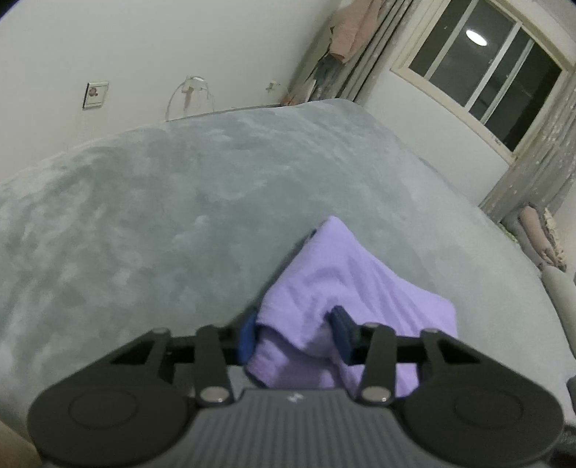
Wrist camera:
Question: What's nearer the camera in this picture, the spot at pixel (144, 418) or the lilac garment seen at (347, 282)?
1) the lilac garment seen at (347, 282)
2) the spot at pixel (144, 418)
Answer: 2

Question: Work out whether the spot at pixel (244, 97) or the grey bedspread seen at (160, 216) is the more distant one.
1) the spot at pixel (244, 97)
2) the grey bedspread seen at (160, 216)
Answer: 1

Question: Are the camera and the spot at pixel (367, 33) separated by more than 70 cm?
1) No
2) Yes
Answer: 2

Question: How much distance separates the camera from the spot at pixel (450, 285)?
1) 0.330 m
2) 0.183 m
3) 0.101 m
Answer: 1

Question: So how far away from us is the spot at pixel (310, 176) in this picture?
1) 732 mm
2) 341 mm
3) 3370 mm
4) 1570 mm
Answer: 2

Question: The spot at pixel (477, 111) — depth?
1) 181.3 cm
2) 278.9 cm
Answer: 1

